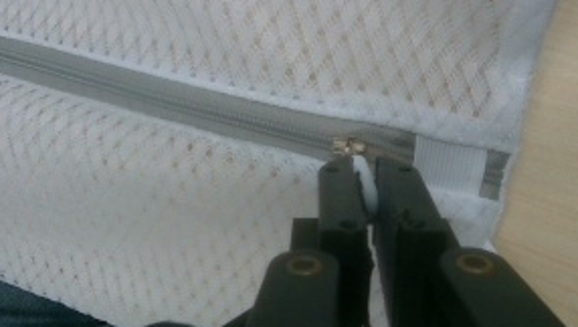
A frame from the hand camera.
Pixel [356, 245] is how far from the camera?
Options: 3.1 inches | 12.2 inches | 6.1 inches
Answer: 3.1 inches
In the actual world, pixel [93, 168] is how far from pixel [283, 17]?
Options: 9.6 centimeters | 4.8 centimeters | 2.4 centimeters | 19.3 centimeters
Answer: 9.6 centimeters
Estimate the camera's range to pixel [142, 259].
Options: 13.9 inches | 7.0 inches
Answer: 7.0 inches
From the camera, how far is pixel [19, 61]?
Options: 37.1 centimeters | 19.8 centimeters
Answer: 19.8 centimeters
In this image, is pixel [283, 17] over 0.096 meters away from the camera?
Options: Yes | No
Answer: Yes
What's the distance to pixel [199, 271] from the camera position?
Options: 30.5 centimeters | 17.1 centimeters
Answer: 17.1 centimeters
